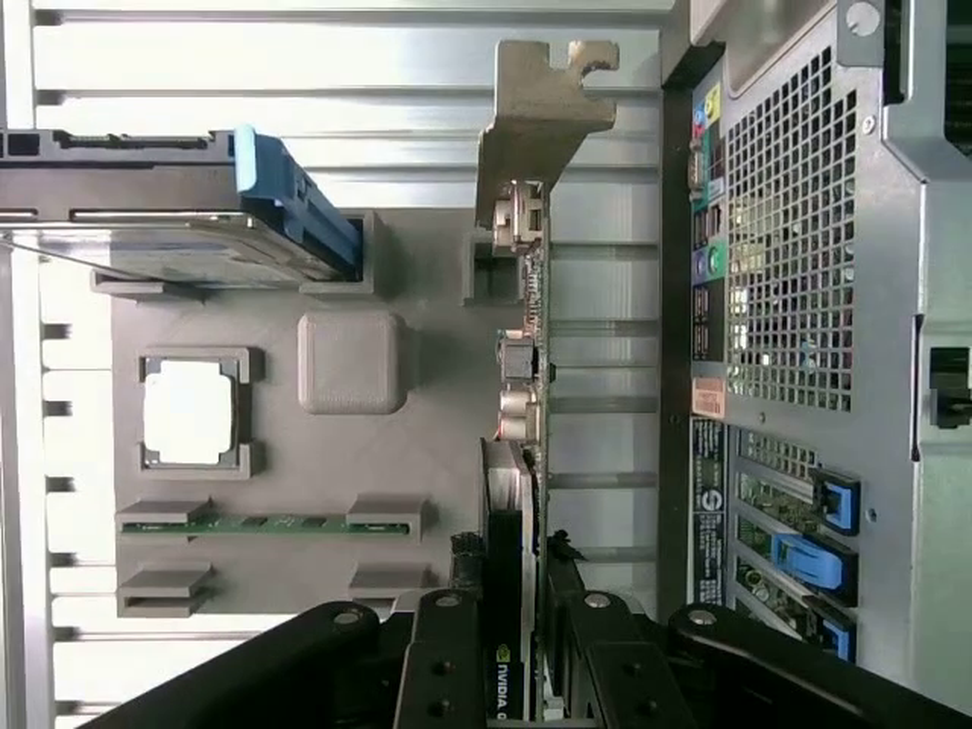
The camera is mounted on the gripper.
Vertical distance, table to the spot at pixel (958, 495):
17 cm
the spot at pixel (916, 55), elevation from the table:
15 cm
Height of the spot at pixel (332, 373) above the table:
15 cm
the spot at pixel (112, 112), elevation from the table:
0 cm
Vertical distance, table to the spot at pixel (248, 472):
2 cm
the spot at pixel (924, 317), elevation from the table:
17 cm
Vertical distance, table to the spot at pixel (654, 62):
0 cm
